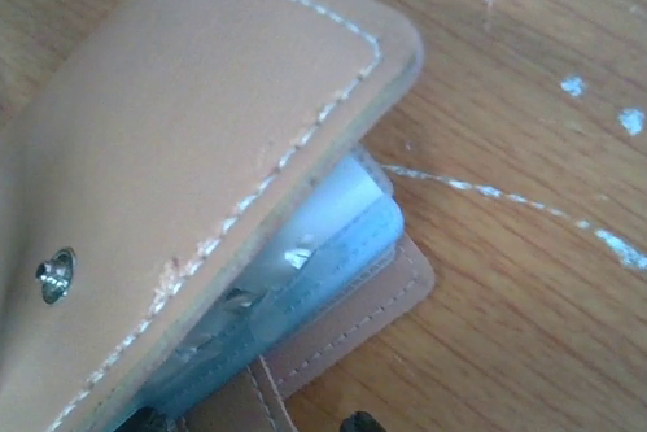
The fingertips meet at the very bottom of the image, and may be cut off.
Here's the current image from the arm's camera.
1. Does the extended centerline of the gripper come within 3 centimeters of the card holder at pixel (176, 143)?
no
